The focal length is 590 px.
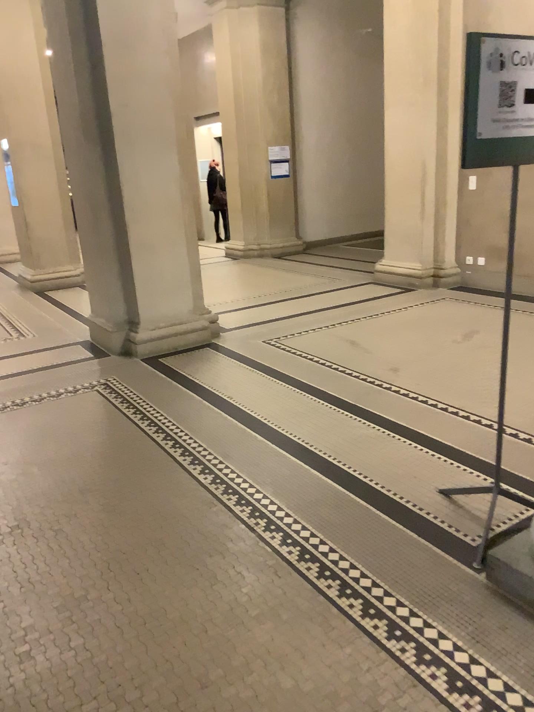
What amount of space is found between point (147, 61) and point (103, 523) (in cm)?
363

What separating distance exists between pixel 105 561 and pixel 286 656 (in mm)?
872

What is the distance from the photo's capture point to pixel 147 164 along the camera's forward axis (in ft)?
15.8

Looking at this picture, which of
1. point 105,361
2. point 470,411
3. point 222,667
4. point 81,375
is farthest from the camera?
point 105,361

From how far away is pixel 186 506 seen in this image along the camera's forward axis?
8.93 ft

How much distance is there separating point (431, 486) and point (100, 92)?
12.8 feet

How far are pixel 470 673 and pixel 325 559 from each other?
2.21ft

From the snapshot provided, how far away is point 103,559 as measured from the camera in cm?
237

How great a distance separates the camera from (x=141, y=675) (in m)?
1.80

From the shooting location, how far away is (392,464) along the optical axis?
9.69 feet

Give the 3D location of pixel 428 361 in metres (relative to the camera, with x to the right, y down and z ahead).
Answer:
(1.19, 0.10, 4.33)

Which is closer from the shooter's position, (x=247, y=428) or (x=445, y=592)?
(x=445, y=592)

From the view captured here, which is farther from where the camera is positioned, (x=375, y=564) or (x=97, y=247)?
(x=97, y=247)

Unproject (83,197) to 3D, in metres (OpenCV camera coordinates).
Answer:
(-1.53, -1.27, 4.97)

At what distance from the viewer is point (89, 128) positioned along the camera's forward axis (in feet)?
15.8

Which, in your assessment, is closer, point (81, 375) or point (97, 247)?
point (81, 375)

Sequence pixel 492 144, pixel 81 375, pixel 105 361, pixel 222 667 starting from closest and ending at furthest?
pixel 222 667, pixel 492 144, pixel 81 375, pixel 105 361

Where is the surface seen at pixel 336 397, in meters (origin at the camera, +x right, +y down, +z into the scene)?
(0.46, 0.32, 3.86)

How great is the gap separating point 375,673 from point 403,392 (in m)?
2.26

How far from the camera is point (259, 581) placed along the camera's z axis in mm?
2182

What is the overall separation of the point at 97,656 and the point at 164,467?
4.18 feet

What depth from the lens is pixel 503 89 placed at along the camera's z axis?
1.96 meters

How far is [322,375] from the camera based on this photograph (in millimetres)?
4273
